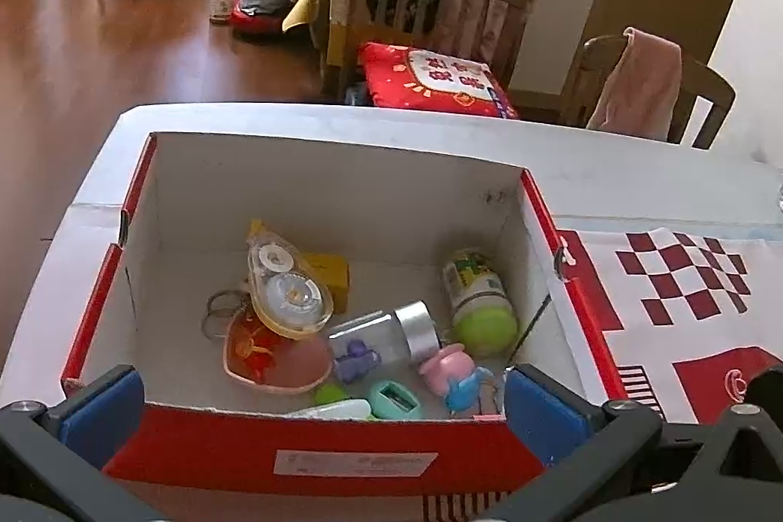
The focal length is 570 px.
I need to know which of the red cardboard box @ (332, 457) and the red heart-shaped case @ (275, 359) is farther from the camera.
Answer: Farther: the red heart-shaped case
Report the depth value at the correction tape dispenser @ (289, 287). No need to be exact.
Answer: Close to 36 cm.
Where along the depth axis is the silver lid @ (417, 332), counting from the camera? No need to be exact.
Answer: Its depth is about 35 cm.
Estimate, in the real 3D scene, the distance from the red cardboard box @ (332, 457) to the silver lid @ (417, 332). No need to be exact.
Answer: I get 11 cm.
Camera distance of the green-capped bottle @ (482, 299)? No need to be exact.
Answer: Roughly 39 cm.
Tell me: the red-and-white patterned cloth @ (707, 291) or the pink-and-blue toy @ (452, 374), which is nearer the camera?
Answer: Should be the pink-and-blue toy.
